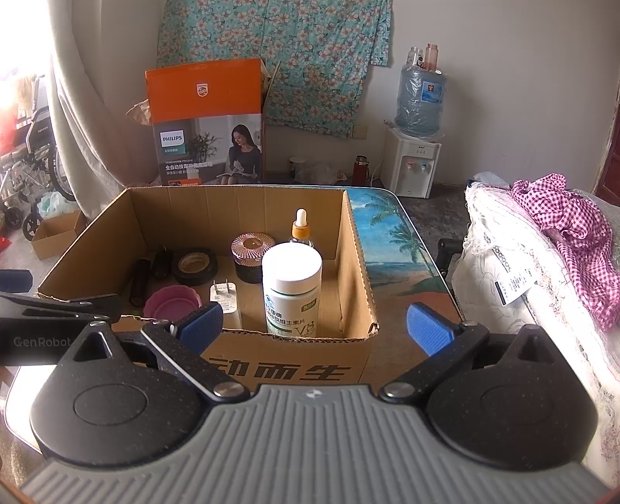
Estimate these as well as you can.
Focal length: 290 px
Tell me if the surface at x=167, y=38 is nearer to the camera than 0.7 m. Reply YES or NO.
NO.

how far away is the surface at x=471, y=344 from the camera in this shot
0.07 m.

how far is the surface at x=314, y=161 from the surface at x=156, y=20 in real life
1.42 m.

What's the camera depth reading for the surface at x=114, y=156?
1.15 m.

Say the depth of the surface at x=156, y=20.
1.20 m.

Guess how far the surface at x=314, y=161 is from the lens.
1.82 m.

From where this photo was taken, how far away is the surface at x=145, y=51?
1.23 m.

